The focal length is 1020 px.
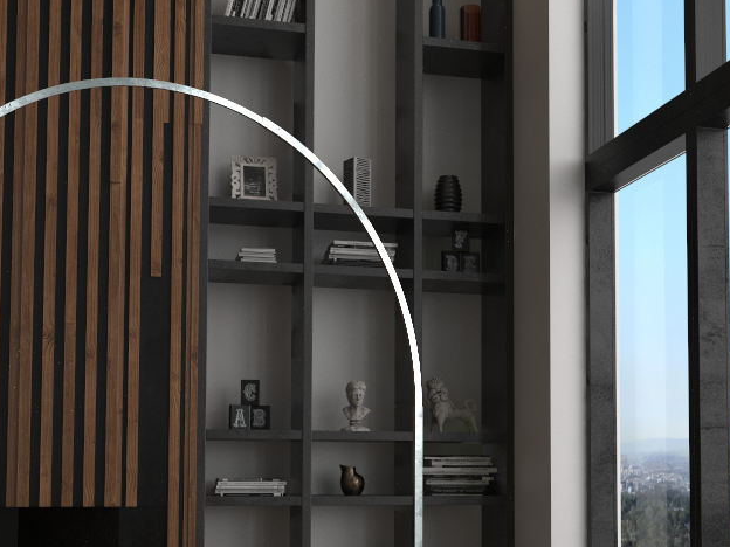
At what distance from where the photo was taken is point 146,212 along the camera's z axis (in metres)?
4.36

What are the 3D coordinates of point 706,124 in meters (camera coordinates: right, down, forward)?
(1.18, -0.51, 3.65)

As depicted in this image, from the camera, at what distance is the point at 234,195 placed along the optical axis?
479cm

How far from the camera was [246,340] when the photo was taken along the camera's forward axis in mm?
4832

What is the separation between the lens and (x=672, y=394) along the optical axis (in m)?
3.87

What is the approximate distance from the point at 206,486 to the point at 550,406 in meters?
1.62

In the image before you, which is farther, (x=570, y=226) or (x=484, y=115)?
(x=484, y=115)

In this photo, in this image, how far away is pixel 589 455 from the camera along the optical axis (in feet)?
14.1

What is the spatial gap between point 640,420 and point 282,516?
1715mm

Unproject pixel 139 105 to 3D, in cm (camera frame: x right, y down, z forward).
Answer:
(-94, -69, 440)

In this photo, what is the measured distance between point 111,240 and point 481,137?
1991 millimetres

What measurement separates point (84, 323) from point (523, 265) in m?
1.96

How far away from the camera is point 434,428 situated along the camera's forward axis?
4.96m

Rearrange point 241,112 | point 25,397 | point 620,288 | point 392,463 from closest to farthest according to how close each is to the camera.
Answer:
point 241,112 < point 25,397 < point 620,288 < point 392,463

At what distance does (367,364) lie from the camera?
4.95 metres

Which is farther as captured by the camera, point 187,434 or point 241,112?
point 187,434

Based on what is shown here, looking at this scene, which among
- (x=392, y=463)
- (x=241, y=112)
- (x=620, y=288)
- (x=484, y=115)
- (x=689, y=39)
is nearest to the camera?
(x=241, y=112)

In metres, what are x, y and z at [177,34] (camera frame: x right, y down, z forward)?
(-0.79, -1.00, 4.51)

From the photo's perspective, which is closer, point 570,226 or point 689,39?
point 689,39

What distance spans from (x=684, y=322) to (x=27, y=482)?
2628 millimetres

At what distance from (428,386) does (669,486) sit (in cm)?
135

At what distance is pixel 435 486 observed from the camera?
15.3 feet

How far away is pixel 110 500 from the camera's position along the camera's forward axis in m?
4.08
